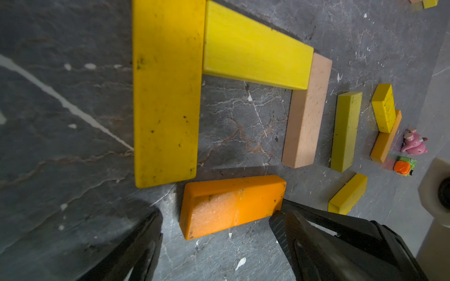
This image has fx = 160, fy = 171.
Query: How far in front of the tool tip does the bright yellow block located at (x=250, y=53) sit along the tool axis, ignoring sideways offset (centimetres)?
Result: 4
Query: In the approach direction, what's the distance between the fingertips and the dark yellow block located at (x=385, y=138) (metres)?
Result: 0.18
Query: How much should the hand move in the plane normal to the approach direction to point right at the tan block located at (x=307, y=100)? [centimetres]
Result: 7 to the right, 5 up
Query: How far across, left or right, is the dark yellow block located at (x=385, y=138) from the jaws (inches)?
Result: 11 to the right
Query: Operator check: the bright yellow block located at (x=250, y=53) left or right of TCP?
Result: right
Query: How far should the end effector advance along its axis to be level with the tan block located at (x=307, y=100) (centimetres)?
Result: 6
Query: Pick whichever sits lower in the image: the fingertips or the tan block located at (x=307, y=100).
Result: the fingertips
